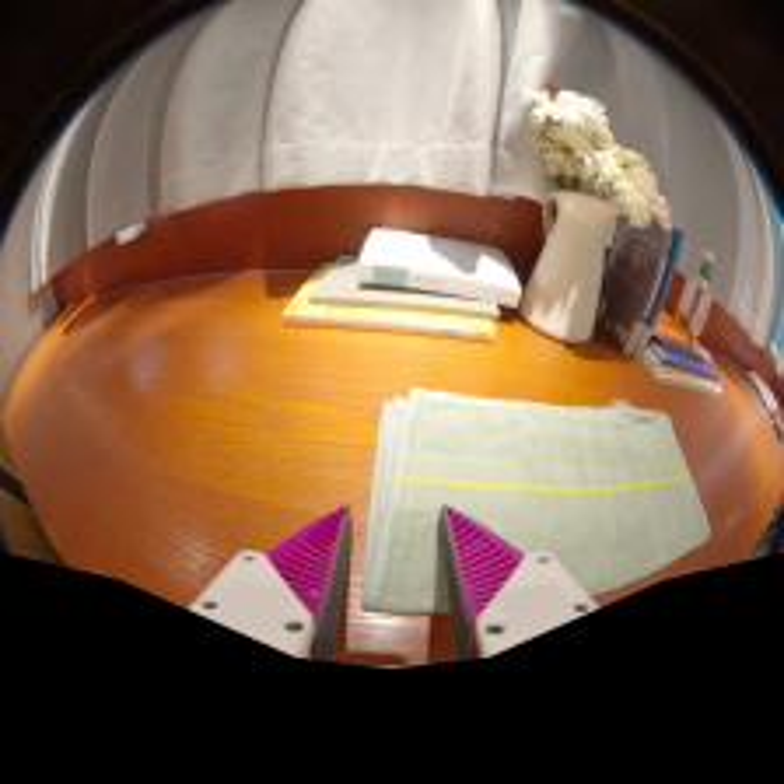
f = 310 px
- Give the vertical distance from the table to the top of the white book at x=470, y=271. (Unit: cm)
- 8.3 centimeters
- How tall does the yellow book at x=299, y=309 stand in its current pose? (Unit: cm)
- 1.9 centimeters
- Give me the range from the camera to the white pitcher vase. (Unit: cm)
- 35.7 centimeters
